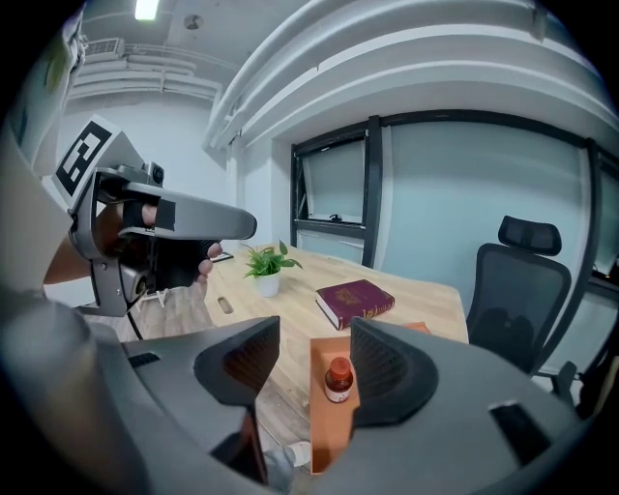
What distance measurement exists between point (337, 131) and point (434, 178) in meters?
0.869

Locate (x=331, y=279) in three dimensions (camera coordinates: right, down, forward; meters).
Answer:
(0.090, 0.154, 0.670)

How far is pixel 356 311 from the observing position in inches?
15.11

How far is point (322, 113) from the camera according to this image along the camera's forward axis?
84.8cm

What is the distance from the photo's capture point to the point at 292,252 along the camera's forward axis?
1075mm

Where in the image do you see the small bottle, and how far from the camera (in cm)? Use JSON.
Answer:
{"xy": [338, 379], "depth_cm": 16.5}

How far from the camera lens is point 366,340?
89 mm

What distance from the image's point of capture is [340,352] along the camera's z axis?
11.48 inches

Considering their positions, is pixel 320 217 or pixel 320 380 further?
pixel 320 217

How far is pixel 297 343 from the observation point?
324mm

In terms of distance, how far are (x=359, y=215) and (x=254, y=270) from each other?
1.059 metres

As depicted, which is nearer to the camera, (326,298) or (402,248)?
(326,298)

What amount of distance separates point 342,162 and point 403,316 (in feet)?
4.305

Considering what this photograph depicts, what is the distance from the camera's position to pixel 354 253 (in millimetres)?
1245

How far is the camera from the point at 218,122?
1.051 metres

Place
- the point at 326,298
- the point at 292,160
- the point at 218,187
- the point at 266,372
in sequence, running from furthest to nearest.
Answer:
the point at 218,187, the point at 292,160, the point at 326,298, the point at 266,372

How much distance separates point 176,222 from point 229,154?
215.1 centimetres

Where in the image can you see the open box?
[325,425]

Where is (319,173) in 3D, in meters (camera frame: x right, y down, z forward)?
(0.082, -0.775, 1.451)
